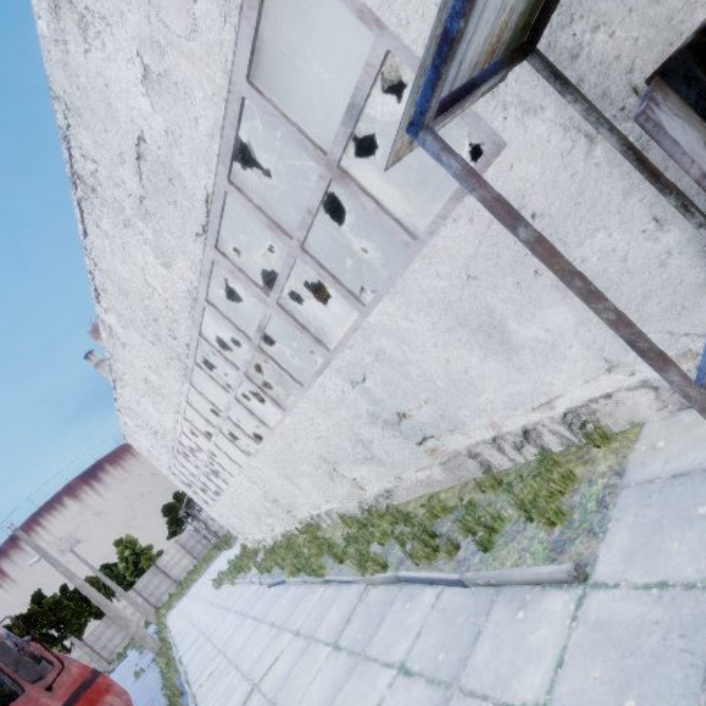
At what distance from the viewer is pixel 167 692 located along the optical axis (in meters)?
11.2

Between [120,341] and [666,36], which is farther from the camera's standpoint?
[120,341]

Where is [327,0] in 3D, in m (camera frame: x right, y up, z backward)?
(-0.44, 6.05, -8.62)

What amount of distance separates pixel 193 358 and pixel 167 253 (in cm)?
294

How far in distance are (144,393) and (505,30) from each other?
13.7 meters

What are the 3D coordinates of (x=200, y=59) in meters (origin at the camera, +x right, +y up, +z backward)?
(-1.49, 2.84, -4.84)

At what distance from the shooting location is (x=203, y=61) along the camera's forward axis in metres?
4.82

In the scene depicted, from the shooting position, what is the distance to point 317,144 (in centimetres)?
473

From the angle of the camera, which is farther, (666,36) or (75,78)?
(75,78)

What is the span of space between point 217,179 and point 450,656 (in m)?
5.81

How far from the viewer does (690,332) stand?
11.8ft

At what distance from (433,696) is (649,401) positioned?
3272mm

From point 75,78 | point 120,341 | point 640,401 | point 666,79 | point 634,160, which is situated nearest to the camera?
point 634,160

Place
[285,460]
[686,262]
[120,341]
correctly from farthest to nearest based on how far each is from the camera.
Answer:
[120,341] > [285,460] > [686,262]

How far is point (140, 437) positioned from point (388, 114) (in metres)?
15.2

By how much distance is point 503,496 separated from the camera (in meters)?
5.45

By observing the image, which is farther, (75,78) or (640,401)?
(75,78)

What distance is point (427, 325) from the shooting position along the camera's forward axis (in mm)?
5240

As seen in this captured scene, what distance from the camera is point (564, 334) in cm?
428

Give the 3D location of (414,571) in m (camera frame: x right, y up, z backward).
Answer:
(0.82, -2.92, -5.84)

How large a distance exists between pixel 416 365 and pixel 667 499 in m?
3.04

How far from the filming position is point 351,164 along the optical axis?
1632 centimetres

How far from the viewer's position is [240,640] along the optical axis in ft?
34.1
